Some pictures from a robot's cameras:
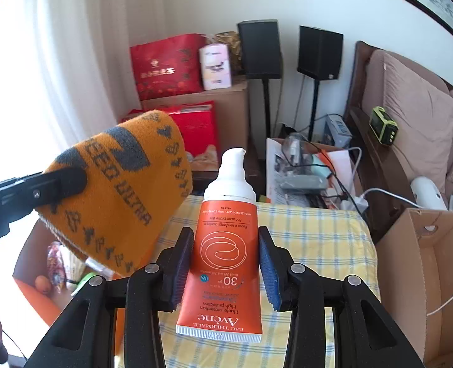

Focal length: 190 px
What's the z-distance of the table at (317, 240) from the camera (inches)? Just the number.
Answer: 11.3
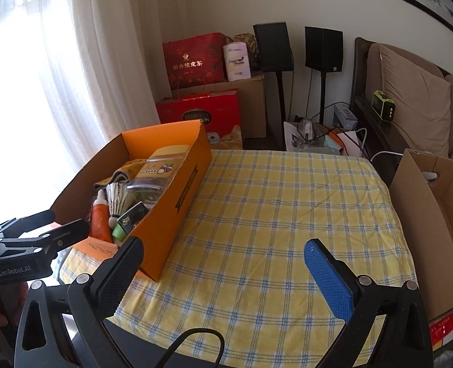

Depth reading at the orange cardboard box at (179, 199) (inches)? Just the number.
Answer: 10.7
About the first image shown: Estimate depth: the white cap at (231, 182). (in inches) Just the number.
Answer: 4.7
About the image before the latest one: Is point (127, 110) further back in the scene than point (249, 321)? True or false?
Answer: True
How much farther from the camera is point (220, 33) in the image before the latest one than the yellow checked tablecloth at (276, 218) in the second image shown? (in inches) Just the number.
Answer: 14.0
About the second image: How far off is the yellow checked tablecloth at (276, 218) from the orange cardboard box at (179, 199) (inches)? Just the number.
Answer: 5.9
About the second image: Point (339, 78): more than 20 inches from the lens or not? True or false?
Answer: True
